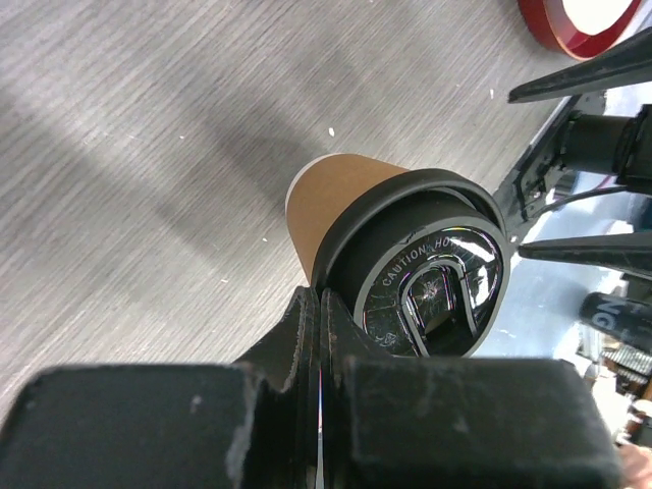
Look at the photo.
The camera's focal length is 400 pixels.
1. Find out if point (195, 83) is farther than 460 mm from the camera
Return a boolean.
false
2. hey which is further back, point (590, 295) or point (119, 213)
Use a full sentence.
Between point (590, 295) and point (119, 213), the one lying at greater depth is point (590, 295).
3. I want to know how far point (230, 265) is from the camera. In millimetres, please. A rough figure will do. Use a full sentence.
The distance from the camera to point (230, 265) comes out to 238 mm.
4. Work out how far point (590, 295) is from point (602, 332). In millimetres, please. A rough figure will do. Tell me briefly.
The distance of point (590, 295) from point (602, 332) is about 67 mm.
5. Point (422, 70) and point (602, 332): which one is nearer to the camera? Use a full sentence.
In this photo, of point (422, 70) and point (602, 332), the one closer to the camera is point (422, 70).
